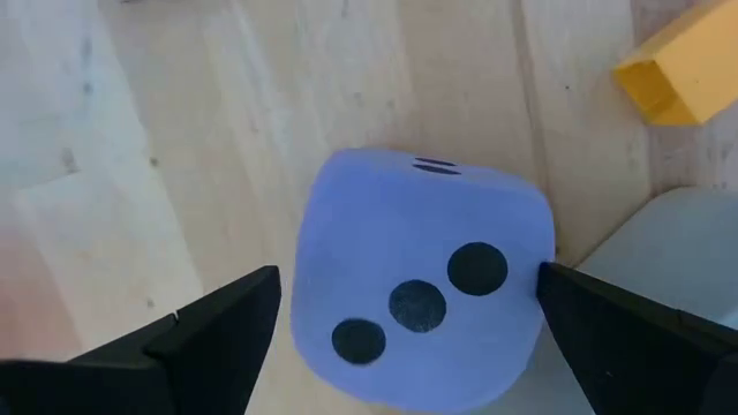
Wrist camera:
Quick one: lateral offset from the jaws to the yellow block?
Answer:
Probably 9.8 centimetres to the right.
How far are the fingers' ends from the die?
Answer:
The gap is 0.6 centimetres.
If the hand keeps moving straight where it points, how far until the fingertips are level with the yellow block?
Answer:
Close to 4.2 centimetres.
